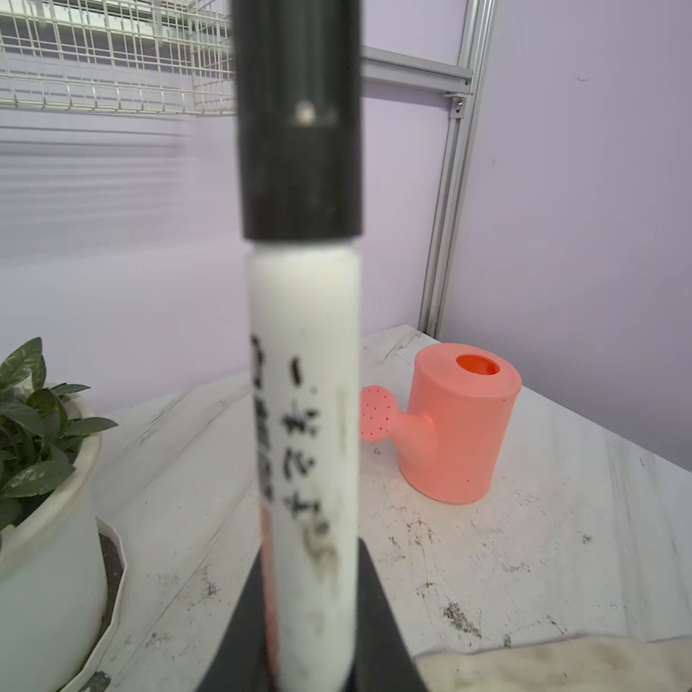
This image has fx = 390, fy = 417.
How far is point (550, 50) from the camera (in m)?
0.517
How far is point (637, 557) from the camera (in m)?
0.337
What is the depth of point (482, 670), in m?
0.253
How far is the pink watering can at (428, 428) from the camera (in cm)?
36.6
